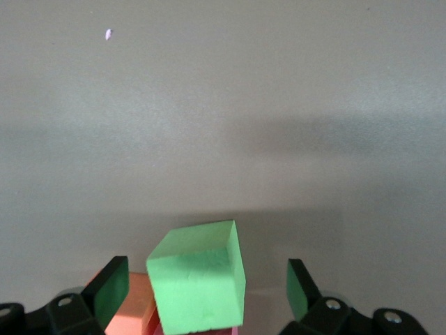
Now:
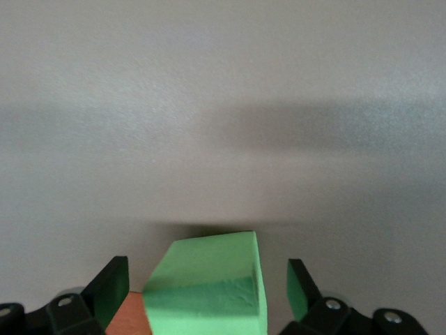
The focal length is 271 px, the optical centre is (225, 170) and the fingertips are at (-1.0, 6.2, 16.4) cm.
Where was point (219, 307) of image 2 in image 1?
[204, 271]
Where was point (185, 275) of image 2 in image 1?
[179, 250]
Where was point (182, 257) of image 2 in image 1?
[176, 240]
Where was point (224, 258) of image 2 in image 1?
[209, 238]
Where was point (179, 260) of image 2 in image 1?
[174, 242]
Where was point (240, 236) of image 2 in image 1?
[223, 223]
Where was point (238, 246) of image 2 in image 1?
[220, 230]
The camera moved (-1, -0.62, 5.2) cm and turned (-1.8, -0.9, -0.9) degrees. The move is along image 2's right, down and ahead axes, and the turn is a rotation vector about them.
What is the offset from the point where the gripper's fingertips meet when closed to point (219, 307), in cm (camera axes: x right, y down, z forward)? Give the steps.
In image 1: (204, 271)
Lens distortion: small
Corrected for the turn = (204, 271) rotated by (1.8, 0.9, 0.9) degrees = (207, 261)
Disparity in y = 261 − 307 = -46 px
Pixels from centre = 261 − 170 = 91 px
Depth = (focal length × move down − pixels from centre × move ahead) ÷ disparity = (271 × (-0.62) − 91 × 5.2) ÷ (-46) = (-168.02 − 473.2) ÷ (-46) = -641.22 ÷ (-46) = 13.9 cm
Right of the camera = (x − centre x) × depth ÷ focal length = (219 − 225) × 13.9 ÷ 271 = -0.3 cm
Down from the camera = (y − centre y) × depth ÷ focal length = (307 − 170) × 13.9 ÷ 271 = 7.0 cm
From the fingertips = (right, down, depth) − fingertips = (-0.3, 7.0, 13.9) − (-1.0, 6.2, 16.4) = (0.7, 0.8, -2.5) cm
If I closed now, would that point be between the fingertips? maybe
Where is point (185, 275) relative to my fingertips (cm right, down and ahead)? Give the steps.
In image 1: (179, 250)
Lens distortion: small
Corrected for the turn = (179, 250) rotated by (1.8, 0.9, 0.9) degrees = (183, 240)
Disparity in y = 240 − 275 = -35 px
Pixels from centre = 240 − 170 = 70 px
Depth = (focal length × move down − pixels from centre × move ahead) ÷ disparity = (271 × (-0.62) − 70 × 5.2) ÷ (-35) = (-168.02 − 364) ÷ (-35) = -532.02 ÷ (-35) = 15.2 cm
Right of the camera = (x − centre x) × depth ÷ focal length = (185 − 225) × 15.2 ÷ 271 = -2.2 cm
Down from the camera = (y − centre y) × depth ÷ focal length = (275 − 170) × 15.2 ÷ 271 = 5.9 cm
From the fingertips = (right, down, depth) − fingertips = (-2.2, 5.9, 15.2) − (-1.0, 6.2, 16.4) = (-1.2, -0.3, -1.2) cm
If I closed now, would that point be between the fingertips? yes
